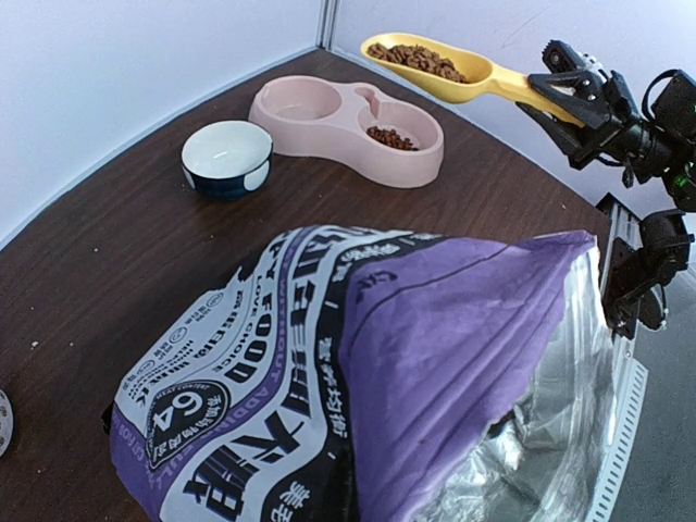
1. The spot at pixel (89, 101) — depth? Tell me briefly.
38.3 centimeters or so.
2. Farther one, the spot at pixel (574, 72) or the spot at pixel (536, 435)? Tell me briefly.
The spot at pixel (574, 72), by depth.
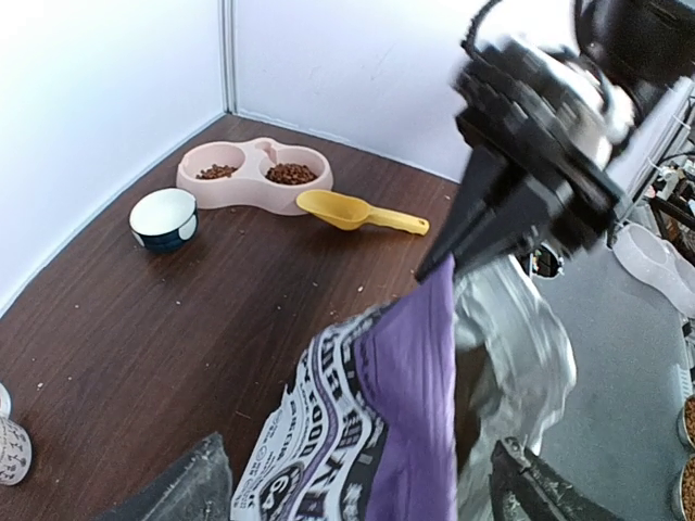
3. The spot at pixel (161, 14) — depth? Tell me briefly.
53.7 centimeters or so.
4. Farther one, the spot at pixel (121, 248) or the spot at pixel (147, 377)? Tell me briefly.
The spot at pixel (121, 248), by depth.
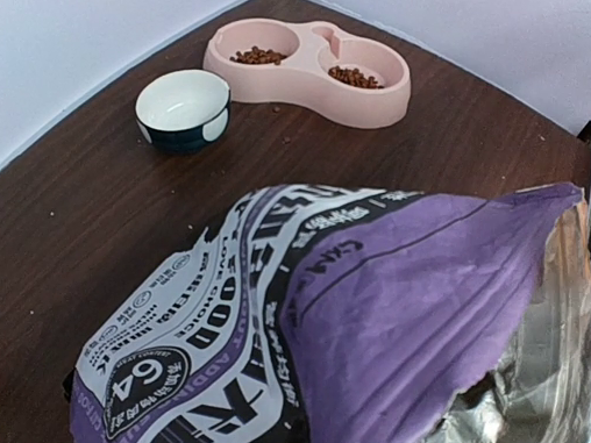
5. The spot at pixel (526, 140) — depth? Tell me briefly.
52.9 centimeters or so.
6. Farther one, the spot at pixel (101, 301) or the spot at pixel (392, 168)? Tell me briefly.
The spot at pixel (392, 168), by depth.
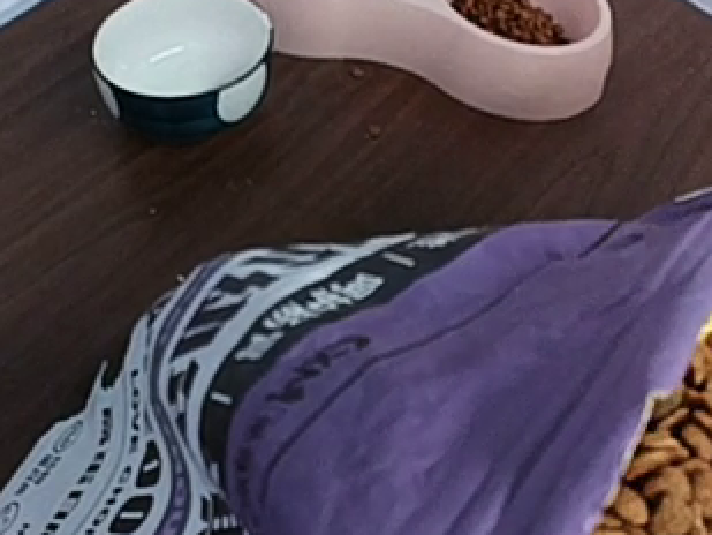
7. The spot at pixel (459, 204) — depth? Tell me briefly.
48.0 centimeters or so.
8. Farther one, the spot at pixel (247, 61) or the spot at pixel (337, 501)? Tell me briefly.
The spot at pixel (247, 61), by depth.
